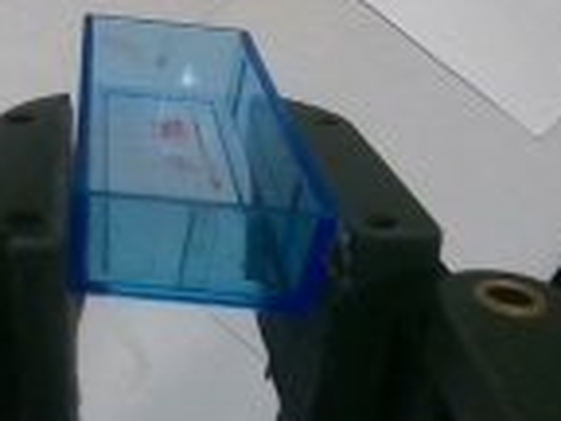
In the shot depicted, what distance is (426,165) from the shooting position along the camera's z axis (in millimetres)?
228

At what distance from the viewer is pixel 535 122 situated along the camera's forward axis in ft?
0.808

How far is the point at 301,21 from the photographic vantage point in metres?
0.239

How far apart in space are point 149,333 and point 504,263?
0.299 ft

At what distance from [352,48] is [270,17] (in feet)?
0.078

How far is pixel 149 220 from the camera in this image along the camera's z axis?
92mm

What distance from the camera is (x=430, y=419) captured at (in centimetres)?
8.9

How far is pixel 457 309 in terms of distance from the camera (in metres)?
0.084

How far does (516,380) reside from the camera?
0.075 meters

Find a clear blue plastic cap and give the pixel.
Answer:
(185, 173)

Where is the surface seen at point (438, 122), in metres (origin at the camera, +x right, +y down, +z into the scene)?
(0.039, -0.023, 0.236)

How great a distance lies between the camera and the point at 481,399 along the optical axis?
0.075m

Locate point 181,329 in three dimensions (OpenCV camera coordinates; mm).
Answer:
(-22, 26, 184)

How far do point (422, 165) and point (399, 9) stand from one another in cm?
5.1
